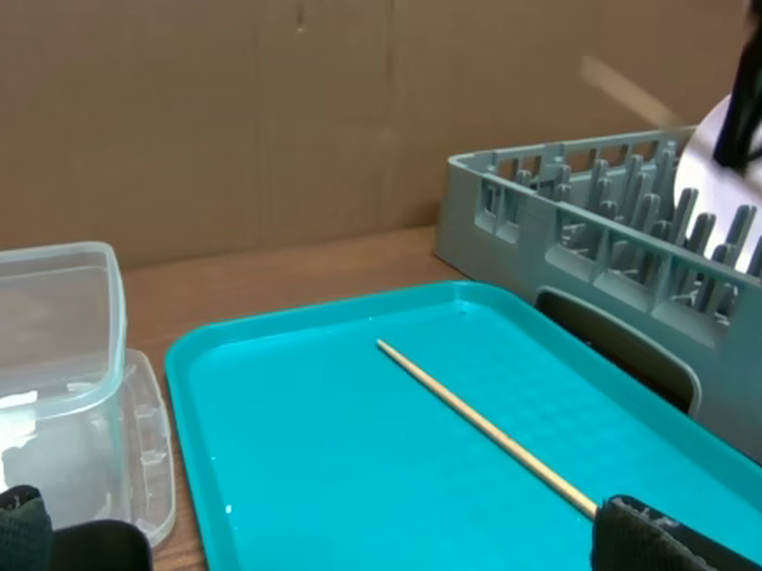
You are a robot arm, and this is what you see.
Input: Test item: indicate whether the thin wooden chopstick located at x=487, y=428 is located left or right of the gripper.
Output: Right.
Input: What is the forward (approach-axis) distance from the jaw tips to the thin wooden chopstick located at x=487, y=428?
Output: 22.9 cm.
